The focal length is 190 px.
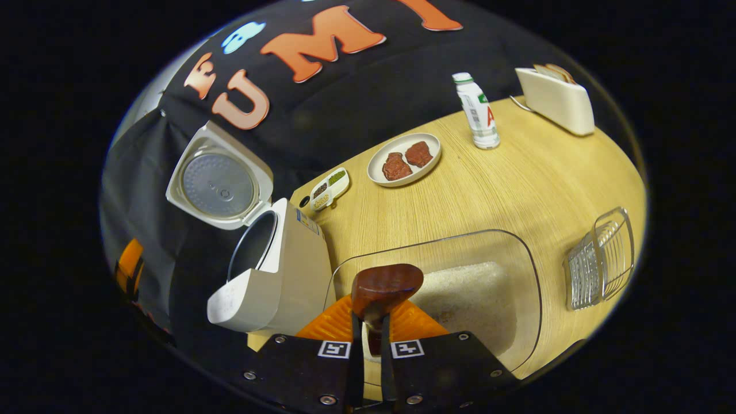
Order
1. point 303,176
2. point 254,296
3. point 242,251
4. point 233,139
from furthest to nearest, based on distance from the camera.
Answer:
point 303,176, point 242,251, point 233,139, point 254,296

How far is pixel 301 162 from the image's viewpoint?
0.815m

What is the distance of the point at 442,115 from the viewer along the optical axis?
573 mm

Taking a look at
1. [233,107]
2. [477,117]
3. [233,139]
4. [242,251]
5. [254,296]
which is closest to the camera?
[254,296]

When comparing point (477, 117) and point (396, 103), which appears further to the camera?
point (396, 103)

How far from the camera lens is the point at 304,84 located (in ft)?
1.626

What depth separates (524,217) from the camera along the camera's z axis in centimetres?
20.8

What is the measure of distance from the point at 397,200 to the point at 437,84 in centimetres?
50.3

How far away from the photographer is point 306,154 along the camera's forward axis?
0.774m

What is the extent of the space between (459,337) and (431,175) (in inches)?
14.88

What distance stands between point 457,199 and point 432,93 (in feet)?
1.598

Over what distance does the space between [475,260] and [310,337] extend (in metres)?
0.231

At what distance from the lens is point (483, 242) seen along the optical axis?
0.231 m

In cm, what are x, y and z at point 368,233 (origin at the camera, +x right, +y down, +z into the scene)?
(-0.3, 5.4, 38.9)

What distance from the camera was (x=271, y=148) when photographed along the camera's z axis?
742 mm

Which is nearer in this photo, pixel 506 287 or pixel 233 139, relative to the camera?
pixel 506 287

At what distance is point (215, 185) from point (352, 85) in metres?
0.555

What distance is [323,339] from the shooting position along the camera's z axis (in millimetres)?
72

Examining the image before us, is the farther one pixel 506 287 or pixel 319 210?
pixel 319 210

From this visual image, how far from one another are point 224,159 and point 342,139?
1.720ft

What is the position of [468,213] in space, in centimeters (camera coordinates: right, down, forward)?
(16.2, 0.5, 27.9)

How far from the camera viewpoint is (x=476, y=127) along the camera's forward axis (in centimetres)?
30.0

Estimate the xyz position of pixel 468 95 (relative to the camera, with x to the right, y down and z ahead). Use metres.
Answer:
(0.183, -0.242, 0.245)
